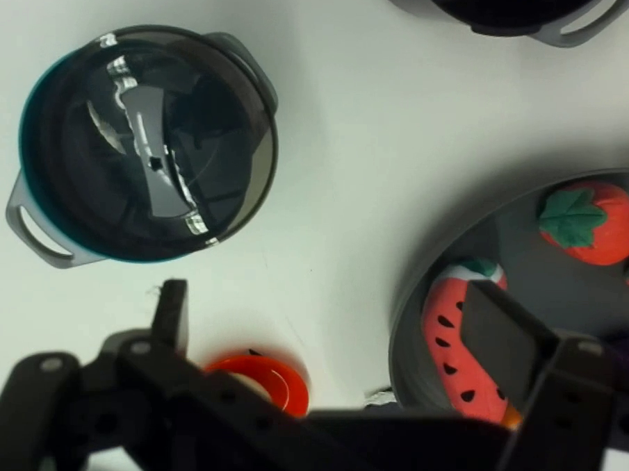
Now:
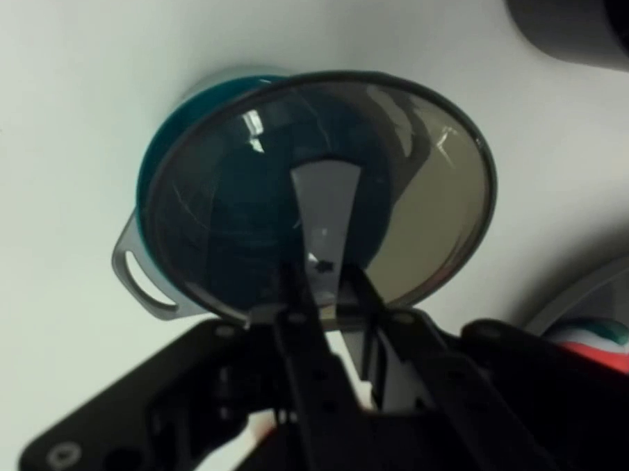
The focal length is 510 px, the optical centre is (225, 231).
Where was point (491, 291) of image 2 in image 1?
[386, 237]
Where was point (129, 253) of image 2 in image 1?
[22, 208]
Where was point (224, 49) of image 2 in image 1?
[113, 20]
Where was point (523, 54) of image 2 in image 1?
[389, 13]
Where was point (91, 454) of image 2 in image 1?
on the gripper
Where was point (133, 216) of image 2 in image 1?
[20, 174]
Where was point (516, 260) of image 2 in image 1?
[406, 207]
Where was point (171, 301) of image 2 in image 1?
[66, 250]
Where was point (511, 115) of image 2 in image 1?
[386, 71]
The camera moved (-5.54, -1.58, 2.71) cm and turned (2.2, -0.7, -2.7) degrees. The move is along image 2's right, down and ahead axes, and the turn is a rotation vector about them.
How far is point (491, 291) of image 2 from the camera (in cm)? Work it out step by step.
In image 1: (386, 237)
Lens distortion: small
With the camera's turn undone = (386, 237) rotated by (-2.2, 0.7, 2.7) degrees = (392, 264)
Shift in x = 392 - 491 = -99 px
Pixels from centre = 392 - 225 = 167 px
Depth = (focal length · move right - pixels from centre · move ahead) / shift = (510 · (-5.54) - 167 · 2.71) / (-99) = (-2825.4 - 452.57) / (-99) = -3277.97 / (-99) = 33.1 cm
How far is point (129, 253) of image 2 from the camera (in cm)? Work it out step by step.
In image 1: (22, 208)
Lens distortion: small
With the camera's turn undone = (22, 208) rotated by (-2.2, 0.7, 2.7) degrees = (30, 218)
Shift in x = 30 - 129 = -99 px
Pixels from centre = 30 - 225 = -195 px
Depth = (focal length · move right - pixels from centre · move ahead) / shift = (510 · (-5.54) - (-195) · 2.71) / (-99) = (-2825.4 - (-528.45)) / (-99) = -2296.95 / (-99) = 23.2 cm
